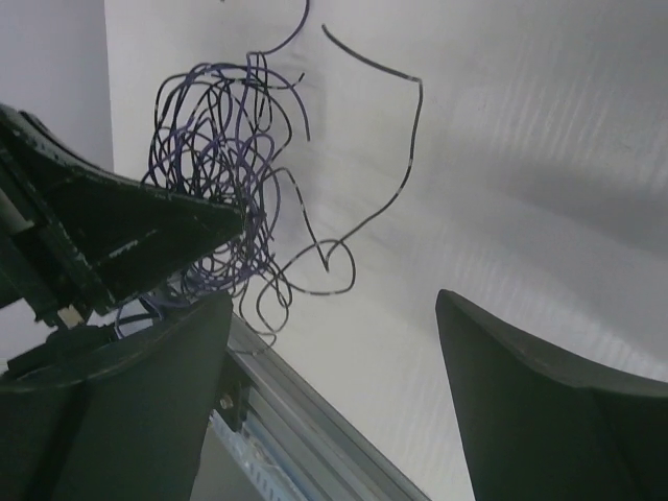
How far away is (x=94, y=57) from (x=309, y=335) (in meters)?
0.49

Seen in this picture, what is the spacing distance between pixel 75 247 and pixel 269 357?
0.19 metres

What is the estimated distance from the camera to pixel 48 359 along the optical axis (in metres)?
0.33

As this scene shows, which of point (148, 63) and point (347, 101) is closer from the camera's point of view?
point (347, 101)

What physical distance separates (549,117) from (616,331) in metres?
0.08

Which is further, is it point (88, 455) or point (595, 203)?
point (595, 203)

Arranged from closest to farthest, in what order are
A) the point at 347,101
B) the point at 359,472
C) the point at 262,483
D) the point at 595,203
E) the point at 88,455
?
the point at 88,455, the point at 595,203, the point at 347,101, the point at 359,472, the point at 262,483

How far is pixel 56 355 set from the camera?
336mm

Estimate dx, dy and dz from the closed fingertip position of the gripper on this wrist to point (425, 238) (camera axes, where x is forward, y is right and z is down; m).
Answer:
(0.055, 0.047, -0.026)

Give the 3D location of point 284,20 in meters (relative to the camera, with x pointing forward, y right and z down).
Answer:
(0.248, -0.031, -0.145)

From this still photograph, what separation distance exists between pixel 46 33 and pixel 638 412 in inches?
25.48

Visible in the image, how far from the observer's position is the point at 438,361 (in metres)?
0.21

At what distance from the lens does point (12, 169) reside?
16.7cm

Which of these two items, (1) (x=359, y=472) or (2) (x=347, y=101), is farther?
(1) (x=359, y=472)

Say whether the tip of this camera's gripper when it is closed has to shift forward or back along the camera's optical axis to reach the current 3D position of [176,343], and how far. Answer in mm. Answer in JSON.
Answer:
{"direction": "back", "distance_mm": 50}

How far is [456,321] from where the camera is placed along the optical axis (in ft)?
0.41

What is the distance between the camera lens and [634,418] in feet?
0.17

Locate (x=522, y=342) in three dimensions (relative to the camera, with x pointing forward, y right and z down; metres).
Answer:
(0.095, 0.044, 0.020)

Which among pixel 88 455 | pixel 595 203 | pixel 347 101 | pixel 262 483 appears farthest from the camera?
pixel 262 483

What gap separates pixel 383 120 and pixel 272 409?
0.839 ft

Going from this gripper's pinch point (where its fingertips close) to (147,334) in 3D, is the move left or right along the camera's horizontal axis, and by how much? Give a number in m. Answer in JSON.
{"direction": "left", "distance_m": 0.045}

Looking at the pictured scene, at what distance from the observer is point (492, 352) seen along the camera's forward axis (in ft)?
0.32

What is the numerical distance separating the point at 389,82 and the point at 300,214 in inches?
4.10

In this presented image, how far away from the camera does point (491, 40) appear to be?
0.16 metres

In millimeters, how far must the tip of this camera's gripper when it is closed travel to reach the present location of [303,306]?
142

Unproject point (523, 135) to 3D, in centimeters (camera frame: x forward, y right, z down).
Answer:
(16.2, 7.5, -4.8)

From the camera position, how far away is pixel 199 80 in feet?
1.08
